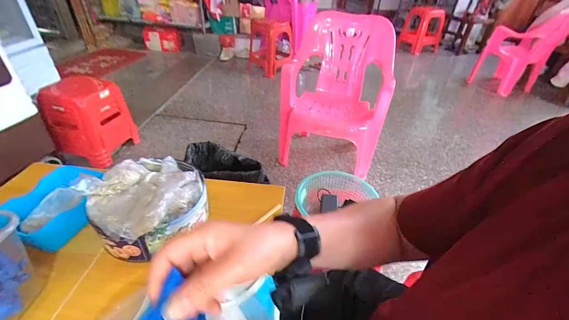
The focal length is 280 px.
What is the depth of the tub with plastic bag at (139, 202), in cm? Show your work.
Edges: (85, 208), (208, 208)
True size ≈ 21.8 cm
Apparent size = 208 - 85 = 123 px
Distance from the camera = focal length · true size / apparent size = 280 · 21.8 / 123 = 49.6 cm
